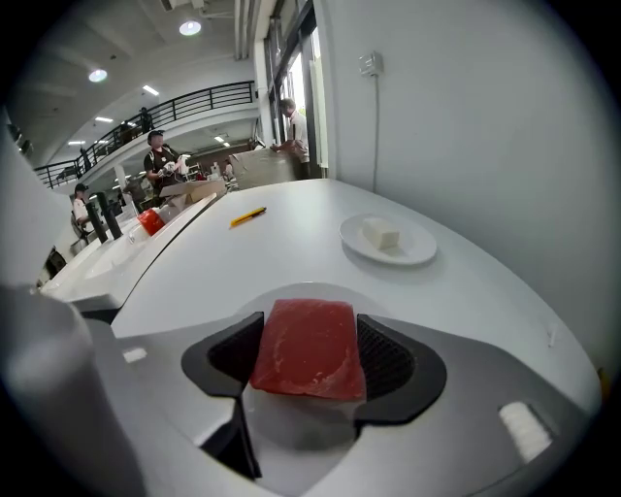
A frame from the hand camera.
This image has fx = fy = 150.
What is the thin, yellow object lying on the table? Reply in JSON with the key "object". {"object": "a pen or marker"}
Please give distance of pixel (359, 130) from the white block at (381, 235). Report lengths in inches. About 23.1 inches
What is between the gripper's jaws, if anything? A red, block-shaped piece that looks like raw meat is between the gripper's jaws.
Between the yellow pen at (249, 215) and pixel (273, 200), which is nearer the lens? The yellow pen at (249, 215)
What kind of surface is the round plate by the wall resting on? It is resting on a smooth white tabletop.
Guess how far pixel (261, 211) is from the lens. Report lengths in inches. About 13.9 inches
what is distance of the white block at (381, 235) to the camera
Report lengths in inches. About 6.9 inches
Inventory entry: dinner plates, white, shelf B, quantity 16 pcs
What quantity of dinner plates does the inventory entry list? The entry lists 16 pcs of dinner plates.
